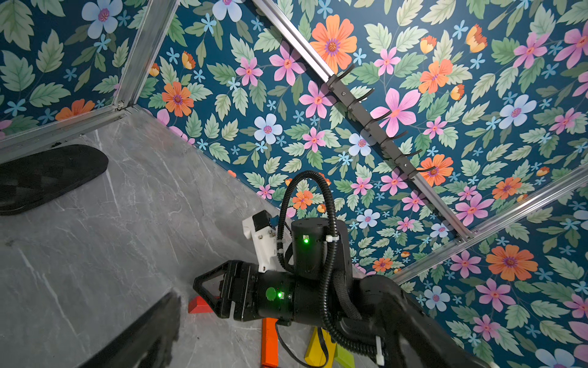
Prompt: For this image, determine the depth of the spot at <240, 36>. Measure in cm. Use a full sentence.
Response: The z-distance from the camera to the spot at <240, 36> is 50.7 cm.

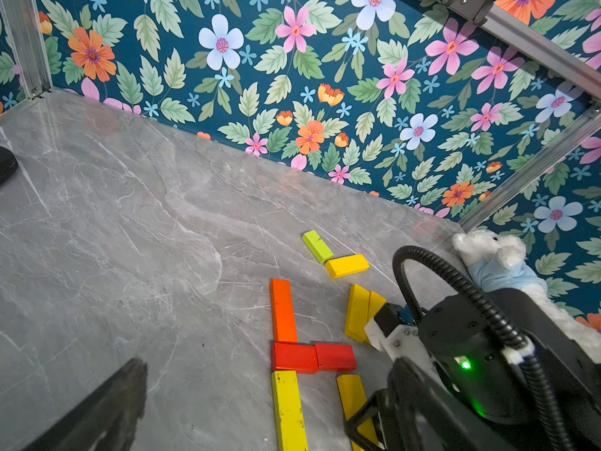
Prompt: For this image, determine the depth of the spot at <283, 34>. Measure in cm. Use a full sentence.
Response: The z-distance from the camera to the spot at <283, 34> is 49.6 cm.

